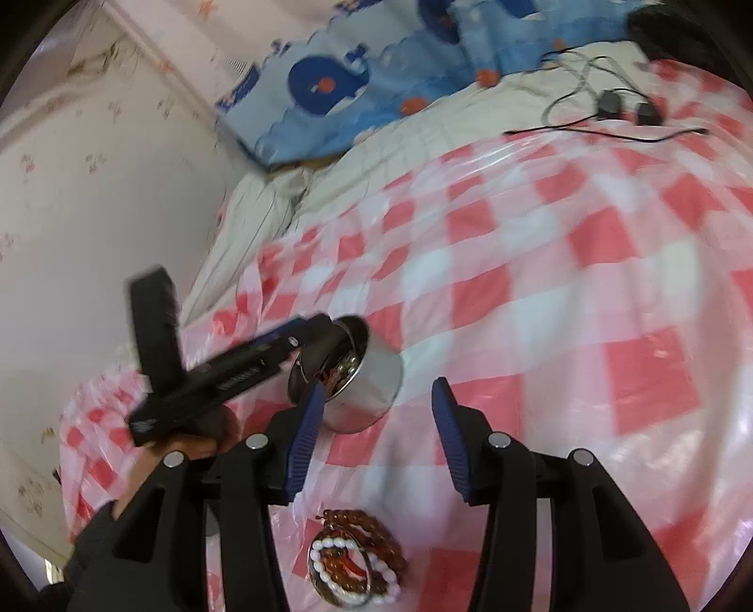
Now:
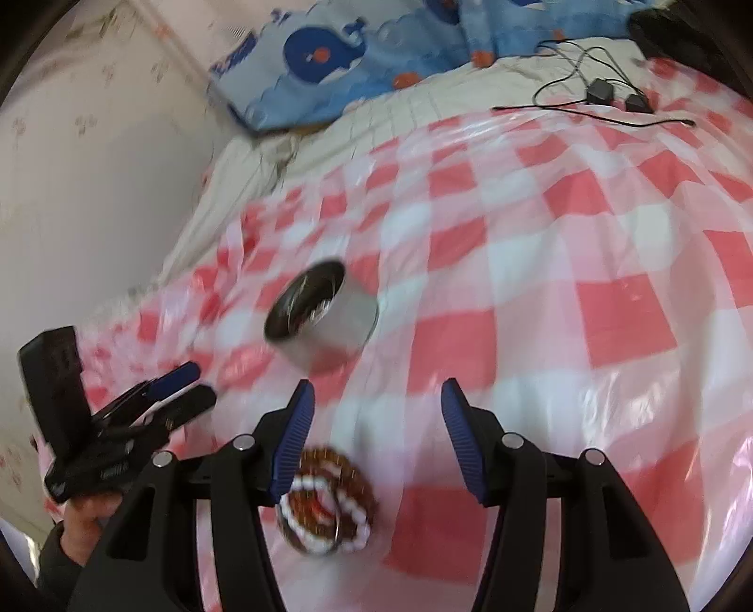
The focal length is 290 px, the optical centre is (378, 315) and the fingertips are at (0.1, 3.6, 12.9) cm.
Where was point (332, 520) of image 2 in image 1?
[363, 577]
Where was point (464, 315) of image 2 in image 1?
[492, 380]
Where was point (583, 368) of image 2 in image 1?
[609, 435]
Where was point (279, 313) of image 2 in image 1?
[304, 369]
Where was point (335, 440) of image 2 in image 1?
[365, 504]
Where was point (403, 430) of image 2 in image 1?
[430, 494]
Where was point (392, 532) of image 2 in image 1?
[421, 589]
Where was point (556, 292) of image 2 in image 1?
[584, 353]
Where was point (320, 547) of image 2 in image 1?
[352, 599]
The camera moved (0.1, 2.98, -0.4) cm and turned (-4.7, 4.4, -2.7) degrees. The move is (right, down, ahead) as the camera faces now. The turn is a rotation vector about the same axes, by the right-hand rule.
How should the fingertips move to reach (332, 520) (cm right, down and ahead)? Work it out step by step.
Same point in image 1: (363, 577)
Lens distortion: too large to triangulate
Depth by eye ≈ 14.6 cm
Right of the camera ≈ -2.8 cm
Down from the camera ≈ 12.7 cm
From the fingertips = (right, down, depth) - fingertips = (-2.8, 12.7, 14.6) - (0.1, 3.6, 12.9) = (-2.9, 9.1, 1.7) cm
Between the fingers? no
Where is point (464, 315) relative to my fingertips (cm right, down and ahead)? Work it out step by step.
Same point in image 1: (492, 380)
Lens distortion: too large to triangulate
Depth by eye ≈ 18.0 cm
Right of the camera ≈ 5.5 cm
Down from the camera ≈ 0.0 cm
From the fingertips = (right, down, depth) - fingertips = (5.5, 0.0, 18.0) - (0.1, 3.6, 12.9) = (5.4, -3.6, 5.1) cm
Between the fingers? no
